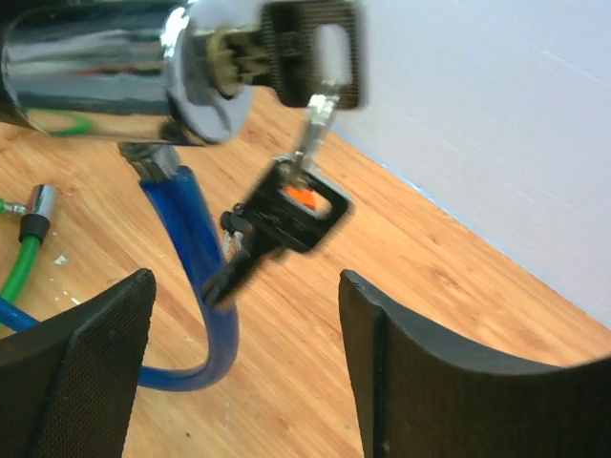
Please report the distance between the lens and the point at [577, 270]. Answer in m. 0.588
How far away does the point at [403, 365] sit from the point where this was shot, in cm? 8.3
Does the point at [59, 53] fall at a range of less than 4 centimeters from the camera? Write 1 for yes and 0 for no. 0
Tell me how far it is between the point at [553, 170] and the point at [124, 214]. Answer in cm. 52.3
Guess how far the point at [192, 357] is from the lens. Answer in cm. 29.9
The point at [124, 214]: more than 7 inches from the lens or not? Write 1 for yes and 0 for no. 1
